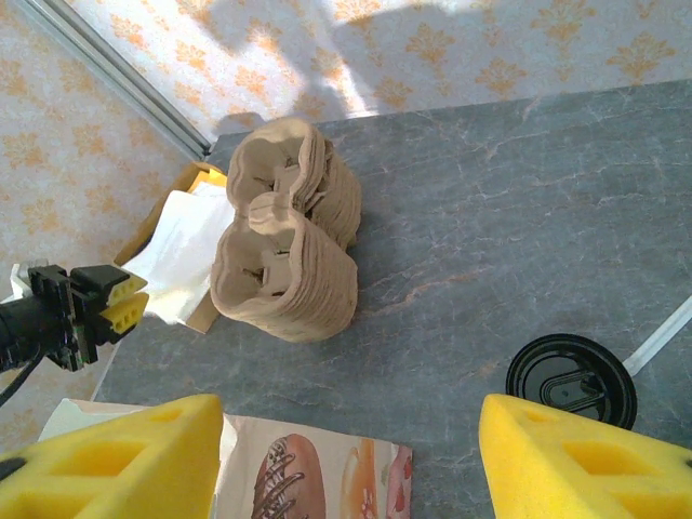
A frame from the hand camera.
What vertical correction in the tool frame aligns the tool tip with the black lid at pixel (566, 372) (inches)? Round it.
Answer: Shift 6 inches down.
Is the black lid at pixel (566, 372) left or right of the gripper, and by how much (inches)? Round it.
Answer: Maybe 7 inches to the right.
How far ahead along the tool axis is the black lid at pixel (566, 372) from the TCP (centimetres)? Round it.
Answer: Approximately 20 centimetres.
